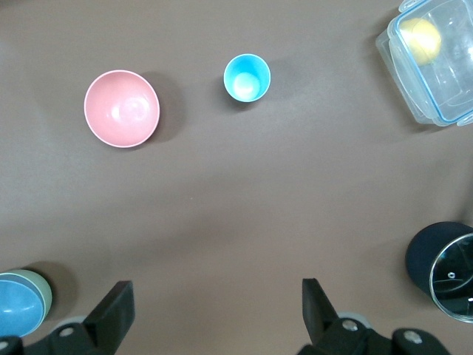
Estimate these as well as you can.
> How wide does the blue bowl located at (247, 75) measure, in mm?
82 millimeters
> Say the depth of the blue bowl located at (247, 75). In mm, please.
543 millimeters
